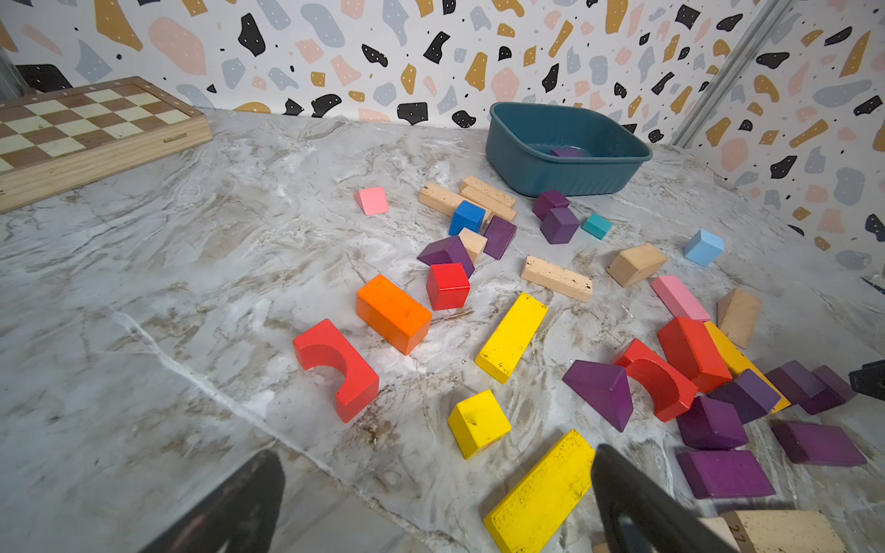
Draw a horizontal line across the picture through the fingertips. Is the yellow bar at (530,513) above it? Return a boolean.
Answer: False.
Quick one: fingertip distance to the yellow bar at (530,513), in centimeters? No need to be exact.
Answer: Looks like 13 cm.
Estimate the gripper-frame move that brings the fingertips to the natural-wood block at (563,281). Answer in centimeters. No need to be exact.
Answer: Go 13 cm right, 5 cm down and 23 cm forward.
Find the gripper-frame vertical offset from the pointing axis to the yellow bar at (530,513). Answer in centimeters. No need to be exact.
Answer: The TCP, moving up or down in the end effector's frame to center on the yellow bar at (530,513), needs to go 11 cm down.
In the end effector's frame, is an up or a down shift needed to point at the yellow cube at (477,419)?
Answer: In the tool frame, the vertical direction toward the yellow cube at (477,419) is down.
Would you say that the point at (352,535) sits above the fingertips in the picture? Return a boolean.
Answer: False.
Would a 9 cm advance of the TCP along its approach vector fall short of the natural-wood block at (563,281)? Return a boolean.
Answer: true
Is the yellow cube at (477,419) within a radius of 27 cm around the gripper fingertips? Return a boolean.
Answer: true
